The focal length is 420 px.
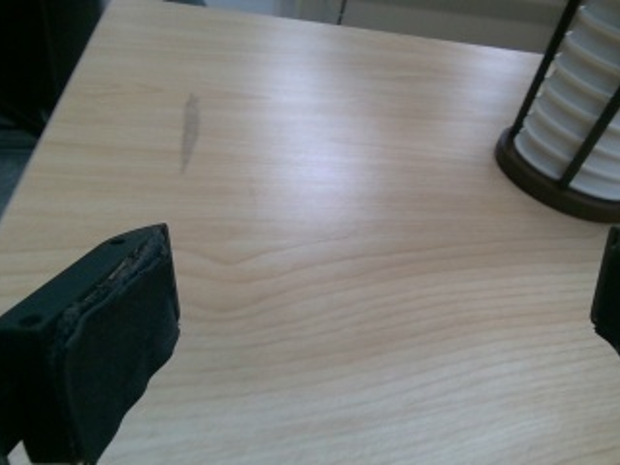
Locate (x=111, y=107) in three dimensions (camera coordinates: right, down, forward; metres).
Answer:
(-0.121, -0.076, 0.265)

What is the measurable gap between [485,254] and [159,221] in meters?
0.16

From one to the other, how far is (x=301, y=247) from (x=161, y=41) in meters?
0.25

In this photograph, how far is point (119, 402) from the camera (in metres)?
0.07

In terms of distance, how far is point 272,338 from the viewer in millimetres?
164

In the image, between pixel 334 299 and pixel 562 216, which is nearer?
pixel 334 299

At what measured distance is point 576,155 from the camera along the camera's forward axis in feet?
0.78

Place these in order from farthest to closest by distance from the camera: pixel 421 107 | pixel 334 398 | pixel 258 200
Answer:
pixel 421 107 → pixel 258 200 → pixel 334 398

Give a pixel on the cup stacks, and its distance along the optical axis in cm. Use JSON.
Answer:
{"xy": [611, 126], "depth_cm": 22.1}

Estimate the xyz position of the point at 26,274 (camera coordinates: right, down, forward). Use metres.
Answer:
(-0.109, 0.016, 0.170)

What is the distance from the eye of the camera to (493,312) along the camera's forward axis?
7.34 inches

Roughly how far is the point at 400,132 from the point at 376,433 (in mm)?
214

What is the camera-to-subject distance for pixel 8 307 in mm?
159

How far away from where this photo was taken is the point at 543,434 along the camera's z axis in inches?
5.77

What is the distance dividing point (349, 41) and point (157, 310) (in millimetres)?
403

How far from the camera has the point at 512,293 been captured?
0.646 ft

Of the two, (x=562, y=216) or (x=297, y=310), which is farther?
(x=562, y=216)

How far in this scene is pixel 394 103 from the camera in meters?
0.33
